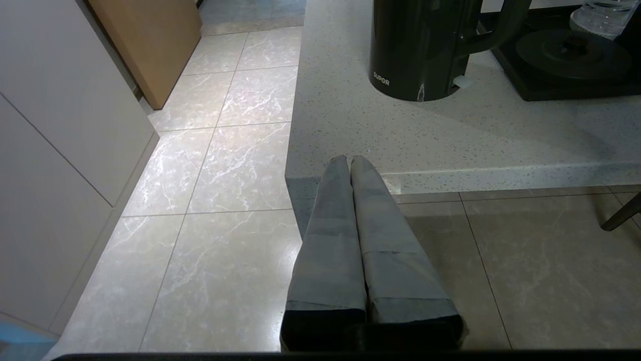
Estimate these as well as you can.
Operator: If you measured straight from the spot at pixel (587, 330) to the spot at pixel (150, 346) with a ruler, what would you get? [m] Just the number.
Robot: 1.437
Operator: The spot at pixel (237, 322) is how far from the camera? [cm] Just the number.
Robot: 113.0
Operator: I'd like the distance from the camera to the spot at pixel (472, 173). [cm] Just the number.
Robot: 37.2
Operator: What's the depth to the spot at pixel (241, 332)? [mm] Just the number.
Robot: 1105
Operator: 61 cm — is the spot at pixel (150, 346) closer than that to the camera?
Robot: No.
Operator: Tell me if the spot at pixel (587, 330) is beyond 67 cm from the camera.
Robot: Yes.
